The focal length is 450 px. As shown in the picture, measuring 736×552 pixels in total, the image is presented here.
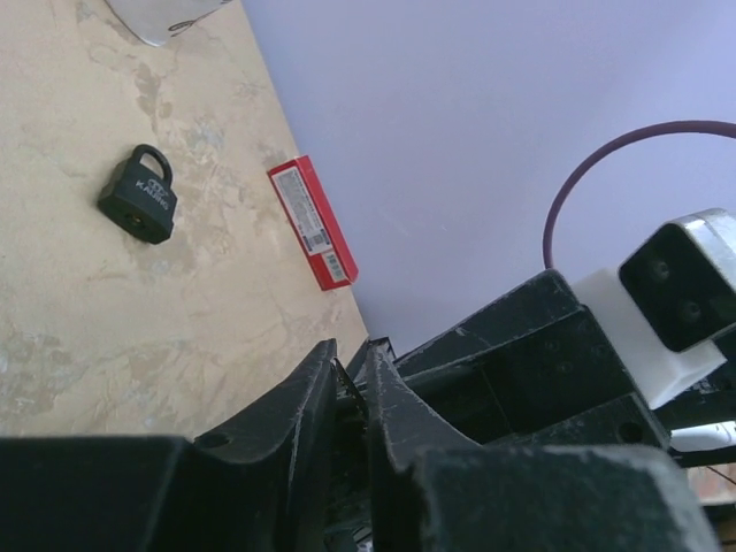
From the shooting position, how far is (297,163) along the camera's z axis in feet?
1.928

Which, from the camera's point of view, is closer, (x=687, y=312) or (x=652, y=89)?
(x=687, y=312)

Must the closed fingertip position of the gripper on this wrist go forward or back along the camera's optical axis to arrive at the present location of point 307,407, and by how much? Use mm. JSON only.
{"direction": "back", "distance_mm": 58}

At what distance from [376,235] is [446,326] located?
7.85 inches

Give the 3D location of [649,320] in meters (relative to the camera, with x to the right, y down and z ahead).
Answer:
(0.112, 0.017, 0.181)

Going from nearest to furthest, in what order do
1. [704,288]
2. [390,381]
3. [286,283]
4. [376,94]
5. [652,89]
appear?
[390,381] → [704,288] → [286,283] → [652,89] → [376,94]

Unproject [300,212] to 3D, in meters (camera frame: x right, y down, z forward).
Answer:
(-0.101, -0.092, 0.610)

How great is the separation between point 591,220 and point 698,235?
21.89 inches

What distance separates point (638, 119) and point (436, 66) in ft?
0.973

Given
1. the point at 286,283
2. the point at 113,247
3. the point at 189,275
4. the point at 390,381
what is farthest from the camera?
the point at 286,283

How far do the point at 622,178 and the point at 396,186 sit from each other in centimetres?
33.6

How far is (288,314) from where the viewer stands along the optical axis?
0.550 meters

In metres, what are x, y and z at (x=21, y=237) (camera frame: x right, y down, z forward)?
(-0.226, -0.027, 0.283)

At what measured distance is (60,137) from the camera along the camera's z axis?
327mm

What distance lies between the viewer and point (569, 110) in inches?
25.19

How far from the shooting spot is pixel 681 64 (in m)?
0.587

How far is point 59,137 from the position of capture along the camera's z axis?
0.326 m

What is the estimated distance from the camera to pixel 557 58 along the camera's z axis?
2.053 ft

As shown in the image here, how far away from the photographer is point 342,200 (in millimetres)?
767

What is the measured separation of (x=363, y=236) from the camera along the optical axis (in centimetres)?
77.6

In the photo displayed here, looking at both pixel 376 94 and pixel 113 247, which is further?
pixel 376 94

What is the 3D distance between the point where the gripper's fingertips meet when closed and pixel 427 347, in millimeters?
38

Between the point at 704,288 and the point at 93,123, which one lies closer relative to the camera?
the point at 704,288

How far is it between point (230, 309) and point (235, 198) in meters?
0.139

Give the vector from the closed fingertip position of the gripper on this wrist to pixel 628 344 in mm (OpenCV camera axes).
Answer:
(110, 2, 31)

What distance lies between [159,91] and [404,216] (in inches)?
16.22

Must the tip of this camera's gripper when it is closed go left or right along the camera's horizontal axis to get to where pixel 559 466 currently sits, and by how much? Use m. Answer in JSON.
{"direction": "right", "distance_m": 0.022}
